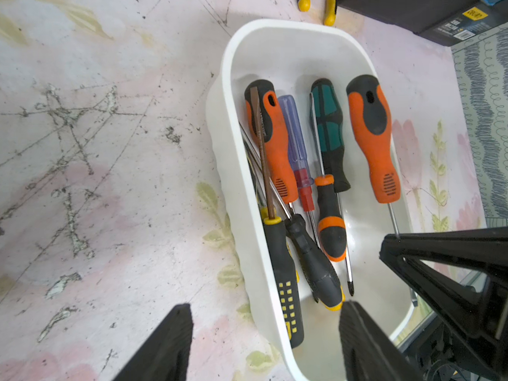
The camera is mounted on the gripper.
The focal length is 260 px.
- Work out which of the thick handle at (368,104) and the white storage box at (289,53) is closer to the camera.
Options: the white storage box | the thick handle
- the thick handle
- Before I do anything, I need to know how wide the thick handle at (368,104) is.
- 0.8 in
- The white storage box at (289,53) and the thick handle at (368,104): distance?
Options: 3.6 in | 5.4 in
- 3.6 in
